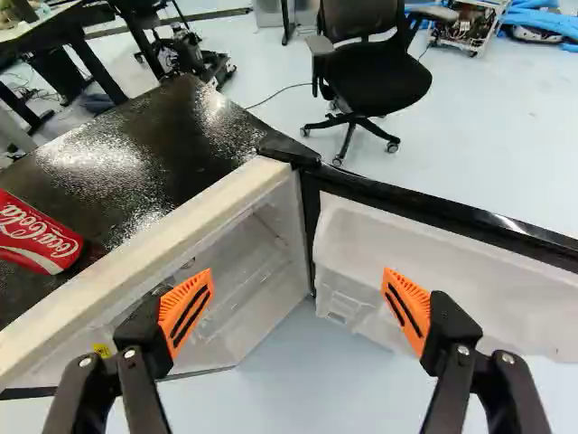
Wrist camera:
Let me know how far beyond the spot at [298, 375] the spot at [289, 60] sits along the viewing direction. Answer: 1.41m
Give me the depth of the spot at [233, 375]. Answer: 0.85m
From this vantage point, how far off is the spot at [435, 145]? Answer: 1.44m
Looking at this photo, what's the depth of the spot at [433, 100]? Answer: 1.69m
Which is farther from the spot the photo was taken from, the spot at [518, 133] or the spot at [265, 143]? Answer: the spot at [518, 133]
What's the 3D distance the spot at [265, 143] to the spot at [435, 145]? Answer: 1.55m
